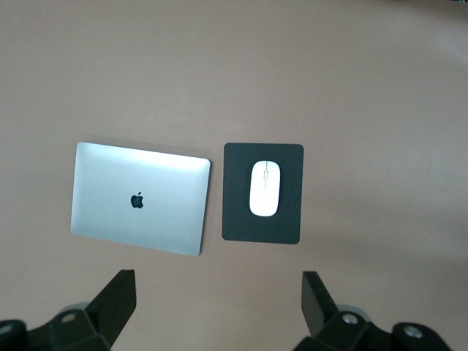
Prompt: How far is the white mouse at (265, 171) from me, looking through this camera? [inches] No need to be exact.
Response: 23

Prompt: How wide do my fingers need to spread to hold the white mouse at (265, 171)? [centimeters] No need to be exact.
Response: 6

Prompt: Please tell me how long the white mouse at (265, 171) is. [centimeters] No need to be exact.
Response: 11

